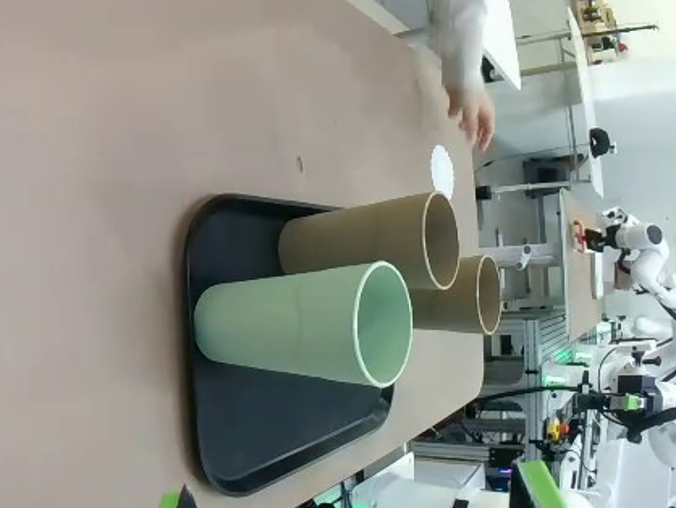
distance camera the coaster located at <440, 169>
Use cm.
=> 95.2
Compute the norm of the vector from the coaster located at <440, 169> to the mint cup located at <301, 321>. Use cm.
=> 62.0
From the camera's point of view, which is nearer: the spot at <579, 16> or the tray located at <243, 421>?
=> tray located at <243, 421>
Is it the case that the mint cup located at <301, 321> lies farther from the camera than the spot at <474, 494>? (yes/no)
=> No.
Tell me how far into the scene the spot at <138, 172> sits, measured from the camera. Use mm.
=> 426
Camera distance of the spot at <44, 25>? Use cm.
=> 35.2
